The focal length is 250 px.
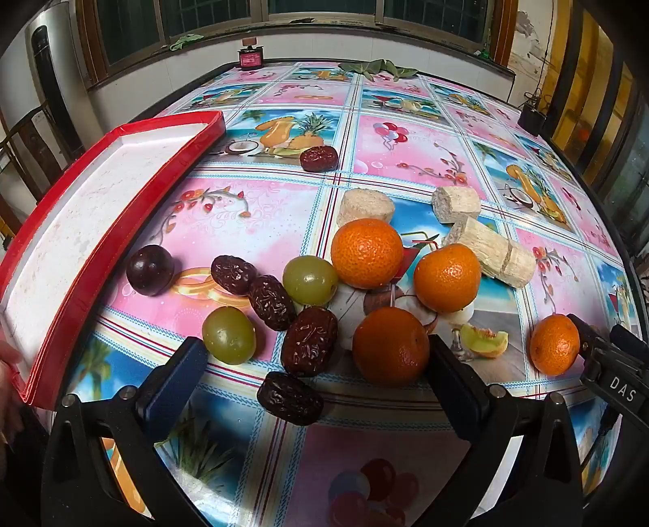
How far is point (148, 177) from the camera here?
0.624ft

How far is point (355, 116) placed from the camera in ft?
0.82

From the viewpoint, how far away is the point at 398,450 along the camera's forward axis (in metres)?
0.08

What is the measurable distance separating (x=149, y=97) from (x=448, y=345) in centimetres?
187.0

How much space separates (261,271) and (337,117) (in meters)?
0.21

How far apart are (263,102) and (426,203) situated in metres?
0.26

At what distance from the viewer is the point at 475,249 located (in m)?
0.12

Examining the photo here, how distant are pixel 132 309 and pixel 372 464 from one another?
15.1 cm

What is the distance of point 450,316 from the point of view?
11.9cm

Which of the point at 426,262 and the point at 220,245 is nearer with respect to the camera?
the point at 426,262

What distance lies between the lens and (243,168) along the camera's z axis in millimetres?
192

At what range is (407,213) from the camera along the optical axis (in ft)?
0.53

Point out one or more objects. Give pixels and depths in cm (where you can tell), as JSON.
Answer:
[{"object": "dark plum", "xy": [151, 269], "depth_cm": 11.4}, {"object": "orange", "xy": [390, 345], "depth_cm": 8.6}, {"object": "dried red date", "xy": [309, 340], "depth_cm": 9.4}, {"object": "red-rimmed white tray", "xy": [81, 226]}]

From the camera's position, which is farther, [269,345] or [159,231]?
[159,231]

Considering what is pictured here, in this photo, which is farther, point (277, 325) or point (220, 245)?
point (220, 245)

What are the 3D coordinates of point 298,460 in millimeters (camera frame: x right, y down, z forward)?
(-6, 81, 82)

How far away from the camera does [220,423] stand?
0.295ft

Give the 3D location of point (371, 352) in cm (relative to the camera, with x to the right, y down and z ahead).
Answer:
(2.2, 3.2, 8.7)
